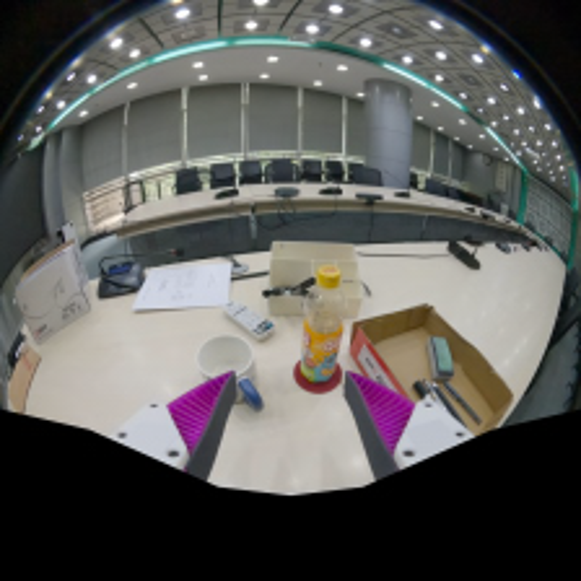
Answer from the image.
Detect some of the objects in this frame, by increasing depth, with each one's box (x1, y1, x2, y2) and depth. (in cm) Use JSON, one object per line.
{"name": "plastic bottle", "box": [301, 265, 345, 384], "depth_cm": 28.5}
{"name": "green eraser", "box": [428, 337, 454, 379], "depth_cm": 35.1}
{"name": "red round coaster", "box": [293, 361, 342, 394], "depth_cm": 37.5}
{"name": "white mug", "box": [197, 335, 265, 410], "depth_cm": 38.6}
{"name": "cardboard box", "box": [350, 306, 514, 436], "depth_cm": 43.9}
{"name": "white remote control", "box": [223, 301, 275, 340], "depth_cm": 47.4}
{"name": "beige plastic box", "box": [270, 241, 363, 319], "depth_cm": 56.3}
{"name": "white paper sheet", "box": [132, 265, 231, 311], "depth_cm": 61.6}

